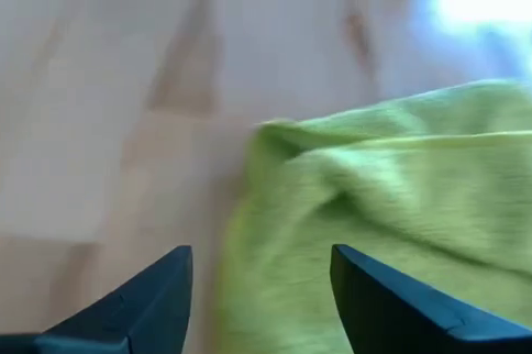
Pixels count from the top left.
Q: Is the towel at (427,179) further left than the gripper is? Reply YES or NO.
A: NO.
Q: From the fingertips, how far forward (along the gripper axis) is the towel at (427,179)? Measure in cm.
A: 3.4
